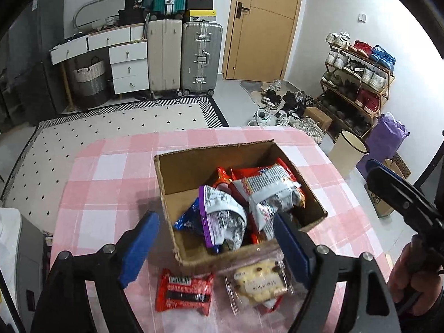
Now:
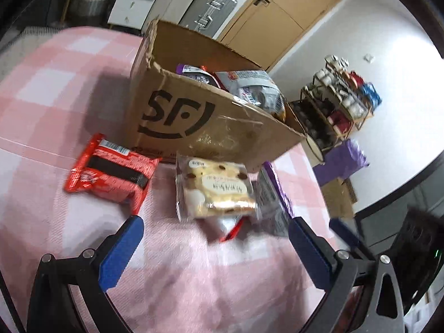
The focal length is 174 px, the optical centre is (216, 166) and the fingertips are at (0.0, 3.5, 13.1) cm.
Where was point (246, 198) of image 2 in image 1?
[279, 286]
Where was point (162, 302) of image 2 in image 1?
out of view
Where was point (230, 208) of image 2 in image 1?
[268, 298]
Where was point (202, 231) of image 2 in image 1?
[254, 309]
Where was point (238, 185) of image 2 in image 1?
[272, 279]
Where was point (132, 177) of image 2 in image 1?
[198, 298]
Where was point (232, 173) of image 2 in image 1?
[267, 270]
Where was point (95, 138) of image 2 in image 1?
[162, 277]
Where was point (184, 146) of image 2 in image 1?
[227, 260]
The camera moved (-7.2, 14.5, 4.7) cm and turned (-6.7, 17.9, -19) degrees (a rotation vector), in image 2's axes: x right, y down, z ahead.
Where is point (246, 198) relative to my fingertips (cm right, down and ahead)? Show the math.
In image 1: (279, 286)
Lens distortion: too large to triangulate
Depth ≈ 21.4 cm
Right of the camera = (x - centre x) · depth / focal length = (246 - 216) · 21.4 / 174 = 3.7 cm
Down from the camera = (y - centre y) · depth / focal length = (198 - 166) · 21.4 / 174 = 3.9 cm
From the fingertips = (right, down, depth) - fingertips = (3.7, 3.9, 21.4) - (0.0, 3.5, 13.1) = (3.7, 0.4, 8.3) cm
Between the fingers? no
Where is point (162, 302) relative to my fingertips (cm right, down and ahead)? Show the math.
In image 1: out of view, so can't triangulate
Depth ≈ 13.9 cm
Right of the camera ≈ -5.8 cm
Down from the camera ≈ 14.7 cm
From the fingertips = (right, down, depth) - fingertips = (-5.8, 14.7, 13.9) - (0.0, 3.5, 13.1) = (-5.8, 11.2, 0.8) cm
Between the fingers? no
